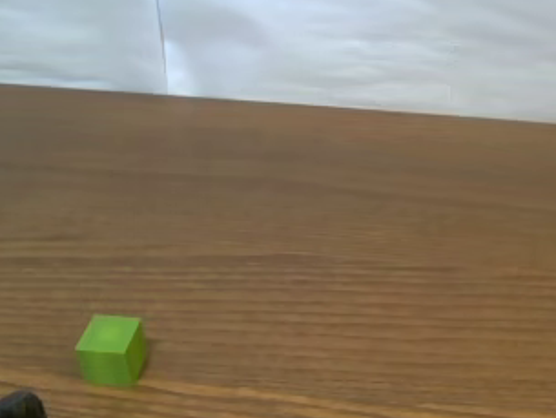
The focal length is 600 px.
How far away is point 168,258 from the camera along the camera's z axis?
0.424m

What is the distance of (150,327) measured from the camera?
36.5cm

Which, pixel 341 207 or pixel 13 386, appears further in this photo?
pixel 341 207

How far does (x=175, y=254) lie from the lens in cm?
42.8

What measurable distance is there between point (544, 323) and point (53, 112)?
509 mm

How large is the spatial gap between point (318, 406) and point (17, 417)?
9.33 inches

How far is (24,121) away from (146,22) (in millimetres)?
156

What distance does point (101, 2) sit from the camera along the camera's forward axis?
0.637 m

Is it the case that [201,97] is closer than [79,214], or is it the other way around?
[79,214]

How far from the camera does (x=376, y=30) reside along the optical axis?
601 mm

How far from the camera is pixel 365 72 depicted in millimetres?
626

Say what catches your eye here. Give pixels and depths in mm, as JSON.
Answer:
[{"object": "pale wall", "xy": [491, 4], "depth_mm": 568}, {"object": "green cube", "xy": [112, 351], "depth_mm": 317}]

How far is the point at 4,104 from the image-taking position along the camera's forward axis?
0.653 meters

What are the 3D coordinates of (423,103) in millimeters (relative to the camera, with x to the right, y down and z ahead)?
(157, -113, 633)

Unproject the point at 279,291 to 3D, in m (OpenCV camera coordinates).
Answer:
(0.002, 0.054, 0.393)

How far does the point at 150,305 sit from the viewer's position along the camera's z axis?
1.257 ft

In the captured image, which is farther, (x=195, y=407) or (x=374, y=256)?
(x=374, y=256)

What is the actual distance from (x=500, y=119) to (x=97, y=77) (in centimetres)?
43.9
